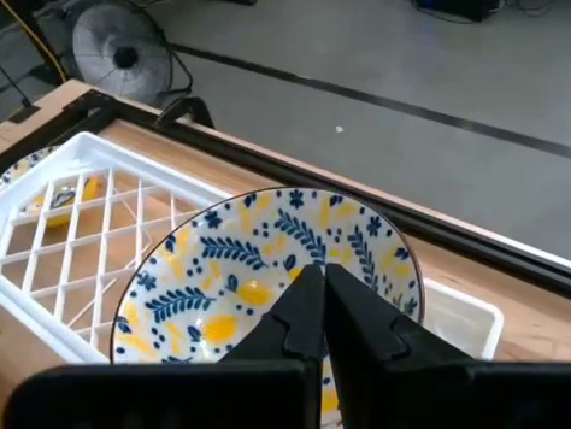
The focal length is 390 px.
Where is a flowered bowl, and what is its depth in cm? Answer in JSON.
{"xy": [63, 195], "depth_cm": 31.1}
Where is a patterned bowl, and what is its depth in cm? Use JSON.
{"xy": [213, 277], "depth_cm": 19.7}
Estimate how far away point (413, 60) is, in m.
2.111
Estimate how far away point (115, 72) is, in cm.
198.2
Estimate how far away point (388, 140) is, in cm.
172.9
